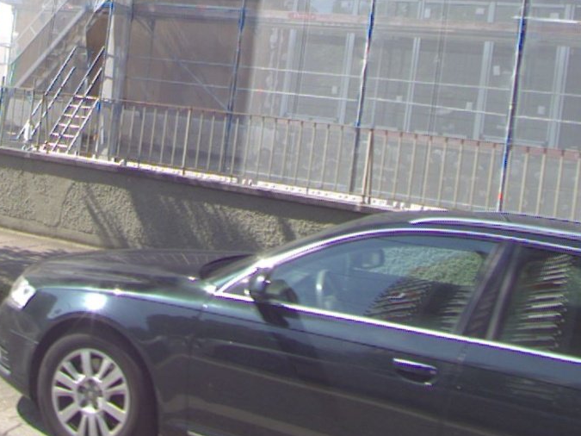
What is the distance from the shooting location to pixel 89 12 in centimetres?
1771

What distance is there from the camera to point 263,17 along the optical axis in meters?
16.9

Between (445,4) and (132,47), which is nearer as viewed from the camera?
(445,4)

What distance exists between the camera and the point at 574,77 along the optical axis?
15.3 m

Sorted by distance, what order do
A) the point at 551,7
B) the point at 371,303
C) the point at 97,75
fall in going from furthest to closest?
1. the point at 97,75
2. the point at 551,7
3. the point at 371,303

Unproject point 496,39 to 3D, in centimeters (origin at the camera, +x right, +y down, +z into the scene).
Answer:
(359, -312, 1605)

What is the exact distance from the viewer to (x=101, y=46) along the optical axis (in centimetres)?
2007

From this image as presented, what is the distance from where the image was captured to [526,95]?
50.8 feet

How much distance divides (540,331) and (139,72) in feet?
53.7

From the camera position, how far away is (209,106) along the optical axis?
19.1 meters

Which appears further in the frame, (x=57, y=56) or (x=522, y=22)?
(x=57, y=56)

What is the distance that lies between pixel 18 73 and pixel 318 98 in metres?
8.70

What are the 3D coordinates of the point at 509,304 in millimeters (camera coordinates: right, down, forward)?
(854, 325, 3743)

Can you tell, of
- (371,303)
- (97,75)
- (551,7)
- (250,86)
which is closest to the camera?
(371,303)

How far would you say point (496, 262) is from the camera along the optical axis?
12.3ft

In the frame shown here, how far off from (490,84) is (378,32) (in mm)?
2396

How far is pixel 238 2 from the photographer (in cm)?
1893

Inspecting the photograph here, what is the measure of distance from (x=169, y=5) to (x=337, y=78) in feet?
17.1

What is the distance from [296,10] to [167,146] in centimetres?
395

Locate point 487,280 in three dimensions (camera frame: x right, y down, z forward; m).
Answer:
(0.79, 0.24, 3.81)

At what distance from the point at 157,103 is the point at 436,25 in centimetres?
576

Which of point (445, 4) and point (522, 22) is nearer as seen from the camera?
point (522, 22)

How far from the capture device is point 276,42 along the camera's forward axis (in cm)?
1858
